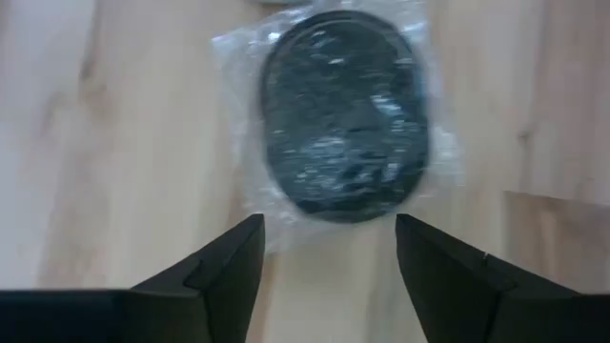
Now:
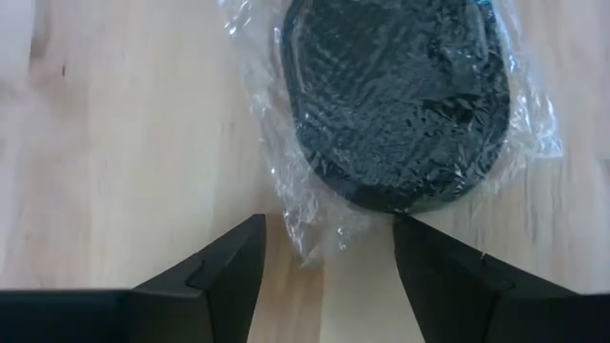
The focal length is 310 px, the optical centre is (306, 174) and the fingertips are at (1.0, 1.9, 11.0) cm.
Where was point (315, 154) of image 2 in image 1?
[278, 172]
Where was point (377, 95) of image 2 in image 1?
[327, 128]
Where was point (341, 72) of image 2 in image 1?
[301, 110]
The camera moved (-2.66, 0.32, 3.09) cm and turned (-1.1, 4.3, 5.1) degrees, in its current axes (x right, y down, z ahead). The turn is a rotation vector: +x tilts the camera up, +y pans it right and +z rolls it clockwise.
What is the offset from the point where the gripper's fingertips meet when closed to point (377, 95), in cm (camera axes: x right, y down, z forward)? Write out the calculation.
Same point in image 1: (327, 128)
Lens distortion: small
Without the rotation = (327, 128) rotated by (1.1, -4.3, -5.1) degrees = (299, 121)
Disparity in x = 299 − 377 = -78 px
Pixels from centre = 299 − 306 = -7 px
Depth = (focal length × move right − pixels from centre × move ahead) ÷ disparity = (310 × (-2.66) − (-7) × 3.09) ÷ (-78) = (-824.6 − (-21.63)) ÷ (-78) = -802.97 ÷ (-78) = 10.3 cm
Right of the camera = (x − centre x) × depth ÷ focal length = (377 − 306) × 10.3 ÷ 310 = 2.4 cm
Down from the camera = (y − centre y) × depth ÷ focal length = (95 − 174) × 10.3 ÷ 310 = -2.6 cm
Offset = (right, down, depth) − fingertips = (2.4, -2.6, 10.3) − (1.0, 1.9, 11.0) = (1.4, -4.5, -0.7) cm
Between the fingers? no
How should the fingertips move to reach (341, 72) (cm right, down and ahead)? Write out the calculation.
Same point in image 1: (301, 110)
Lens distortion: small
Without the rotation = (301, 110) rotated by (1.1, -4.3, -5.1) degrees = (272, 105)
Disparity in x = 272 − 341 = -69 px
Pixels from centre = 272 − 306 = -34 px
Depth = (focal length × move right − pixels from centre × move ahead) ÷ disparity = (310 × (-2.66) − (-34) × 3.09) ÷ (-69) = (-824.6 − (-105.06)) ÷ (-69) = -719.54 ÷ (-69) = 10.4 cm
Right of the camera = (x − centre x) × depth ÷ focal length = (341 − 306) × 10.4 ÷ 310 = 1.2 cm
Down from the camera = (y − centre y) × depth ÷ focal length = (72 − 174) × 10.4 ÷ 310 = -3.4 cm
Offset = (right, down, depth) − fingertips = (1.2, -3.4, 10.4) − (1.0, 1.9, 11.0) = (0.2, -5.3, -0.6) cm
Between the fingers? no
